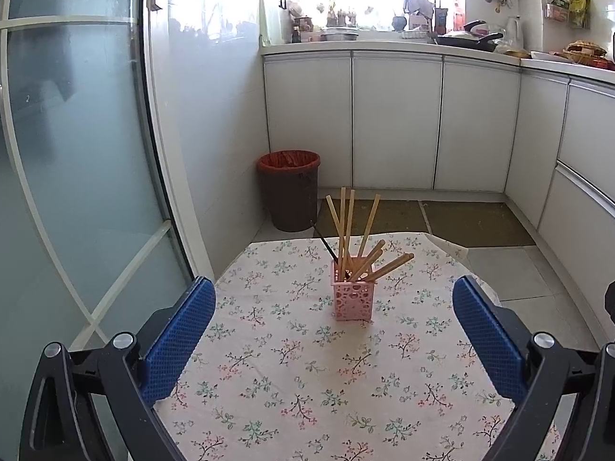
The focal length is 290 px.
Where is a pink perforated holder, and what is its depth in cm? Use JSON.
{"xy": [353, 298], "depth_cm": 48.6}
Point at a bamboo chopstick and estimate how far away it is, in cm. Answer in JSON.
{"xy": [402, 260], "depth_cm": 39.6}
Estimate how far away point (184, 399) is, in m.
0.33
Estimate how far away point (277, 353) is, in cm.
44.2
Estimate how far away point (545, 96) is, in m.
0.91
